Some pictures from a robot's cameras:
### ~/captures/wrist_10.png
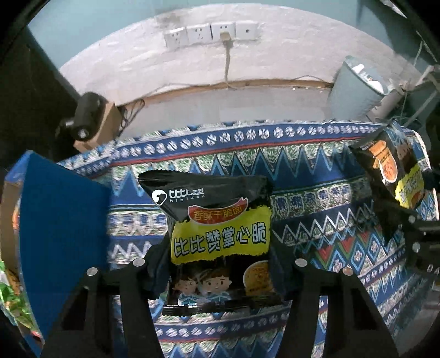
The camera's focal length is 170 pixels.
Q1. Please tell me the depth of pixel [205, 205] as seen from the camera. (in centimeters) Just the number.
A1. 9.2

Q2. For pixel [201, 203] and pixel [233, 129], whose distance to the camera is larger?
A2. pixel [233, 129]

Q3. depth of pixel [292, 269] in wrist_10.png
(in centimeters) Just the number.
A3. 7.0

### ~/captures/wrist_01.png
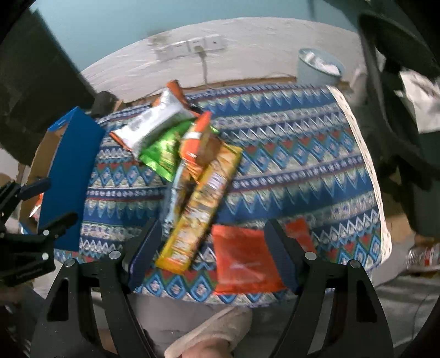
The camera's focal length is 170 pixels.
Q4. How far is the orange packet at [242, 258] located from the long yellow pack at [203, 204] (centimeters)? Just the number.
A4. 9.8

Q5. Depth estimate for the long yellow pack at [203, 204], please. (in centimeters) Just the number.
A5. 25.0

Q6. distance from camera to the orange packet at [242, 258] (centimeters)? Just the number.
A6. 20.1

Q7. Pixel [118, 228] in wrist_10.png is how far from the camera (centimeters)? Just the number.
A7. 15.0

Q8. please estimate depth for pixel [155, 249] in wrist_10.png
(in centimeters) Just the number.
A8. 8.4

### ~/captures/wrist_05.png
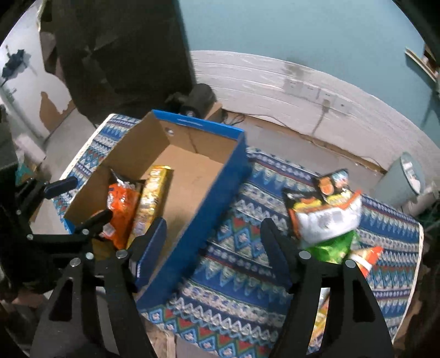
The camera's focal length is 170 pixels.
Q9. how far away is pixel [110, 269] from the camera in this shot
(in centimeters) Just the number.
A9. 6.3

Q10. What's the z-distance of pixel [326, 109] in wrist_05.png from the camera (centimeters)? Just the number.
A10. 63.8

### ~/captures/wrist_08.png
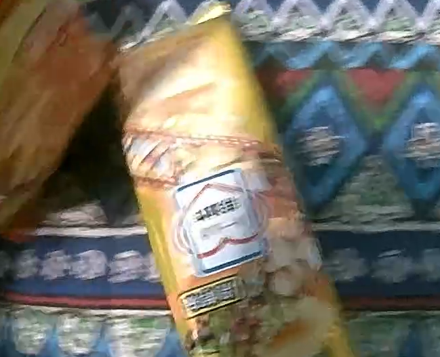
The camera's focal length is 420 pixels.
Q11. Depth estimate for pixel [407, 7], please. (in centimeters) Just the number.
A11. 14.3

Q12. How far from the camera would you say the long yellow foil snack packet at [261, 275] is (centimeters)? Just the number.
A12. 9.9

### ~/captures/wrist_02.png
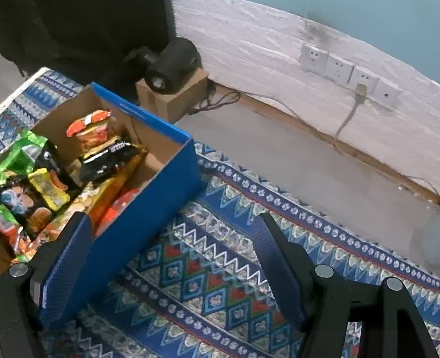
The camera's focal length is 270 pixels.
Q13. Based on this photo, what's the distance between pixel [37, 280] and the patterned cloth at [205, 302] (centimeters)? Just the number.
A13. 29.9

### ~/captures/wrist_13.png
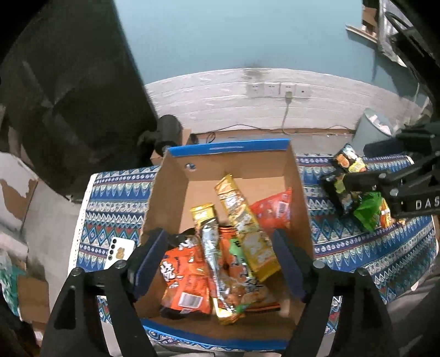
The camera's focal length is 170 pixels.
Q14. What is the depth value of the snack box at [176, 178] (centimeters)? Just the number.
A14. 33.7

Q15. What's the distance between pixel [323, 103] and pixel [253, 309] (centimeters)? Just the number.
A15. 100.8

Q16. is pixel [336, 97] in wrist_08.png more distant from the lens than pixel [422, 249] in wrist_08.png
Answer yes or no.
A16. yes

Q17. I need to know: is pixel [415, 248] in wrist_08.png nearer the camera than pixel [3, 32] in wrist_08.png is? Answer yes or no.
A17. no

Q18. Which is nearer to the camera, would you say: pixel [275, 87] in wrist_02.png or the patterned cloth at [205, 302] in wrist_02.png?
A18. patterned cloth at [205, 302] in wrist_02.png

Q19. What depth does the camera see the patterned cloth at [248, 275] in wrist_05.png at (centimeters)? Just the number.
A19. 25.7

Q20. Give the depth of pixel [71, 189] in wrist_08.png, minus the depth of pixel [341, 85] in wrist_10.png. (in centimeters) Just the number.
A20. -32.4

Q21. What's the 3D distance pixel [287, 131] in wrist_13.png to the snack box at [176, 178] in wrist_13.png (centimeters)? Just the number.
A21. 84.7

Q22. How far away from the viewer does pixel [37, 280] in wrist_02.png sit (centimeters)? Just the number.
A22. 6.3

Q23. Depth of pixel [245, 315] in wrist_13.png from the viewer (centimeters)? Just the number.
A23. 21.9

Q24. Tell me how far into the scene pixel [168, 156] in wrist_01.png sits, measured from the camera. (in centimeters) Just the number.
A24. 27.6

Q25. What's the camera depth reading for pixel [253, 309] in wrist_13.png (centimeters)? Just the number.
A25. 19.1

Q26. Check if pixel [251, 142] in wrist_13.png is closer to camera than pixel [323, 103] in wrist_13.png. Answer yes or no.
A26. yes

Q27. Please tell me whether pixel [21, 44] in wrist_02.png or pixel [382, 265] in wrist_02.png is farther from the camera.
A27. pixel [21, 44] in wrist_02.png

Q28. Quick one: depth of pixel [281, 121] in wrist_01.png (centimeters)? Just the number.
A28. 32.2

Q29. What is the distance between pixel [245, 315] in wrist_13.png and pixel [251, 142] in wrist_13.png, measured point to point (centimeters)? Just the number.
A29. 29.6

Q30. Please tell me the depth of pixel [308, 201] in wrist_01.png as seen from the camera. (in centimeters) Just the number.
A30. 25.8

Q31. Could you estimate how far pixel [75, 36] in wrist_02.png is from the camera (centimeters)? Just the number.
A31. 58.4

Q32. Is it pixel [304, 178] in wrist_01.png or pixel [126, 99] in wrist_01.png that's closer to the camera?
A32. pixel [304, 178] in wrist_01.png

